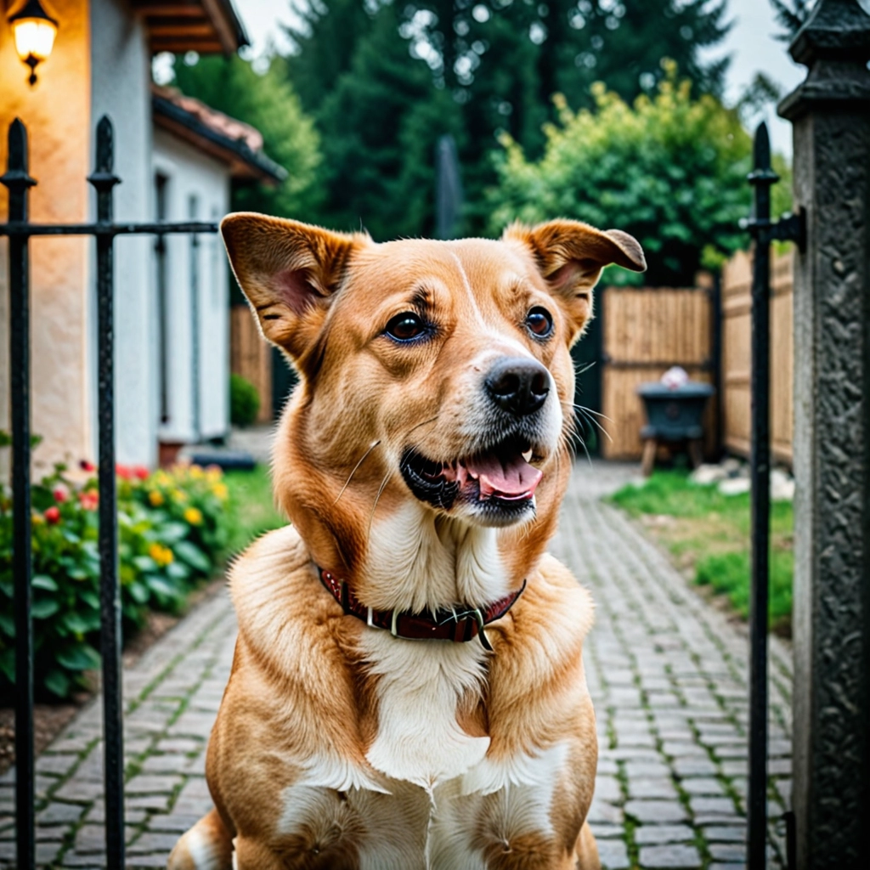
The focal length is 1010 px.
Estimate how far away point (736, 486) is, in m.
10.461
